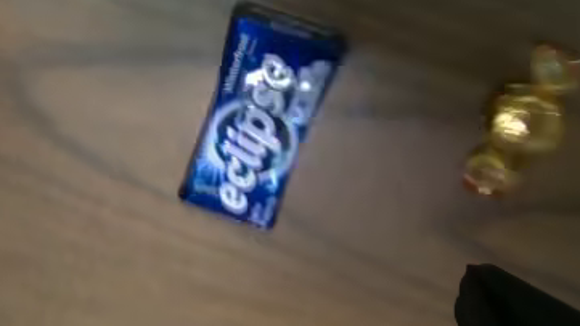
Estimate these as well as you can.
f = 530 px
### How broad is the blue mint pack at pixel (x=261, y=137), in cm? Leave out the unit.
3.7

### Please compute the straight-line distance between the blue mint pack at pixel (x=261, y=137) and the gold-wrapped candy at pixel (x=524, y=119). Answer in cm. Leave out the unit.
8.9

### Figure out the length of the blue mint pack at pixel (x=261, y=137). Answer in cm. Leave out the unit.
8.2

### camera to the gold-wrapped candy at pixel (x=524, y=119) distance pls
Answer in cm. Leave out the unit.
17.4

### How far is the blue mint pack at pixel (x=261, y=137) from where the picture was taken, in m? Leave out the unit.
0.197

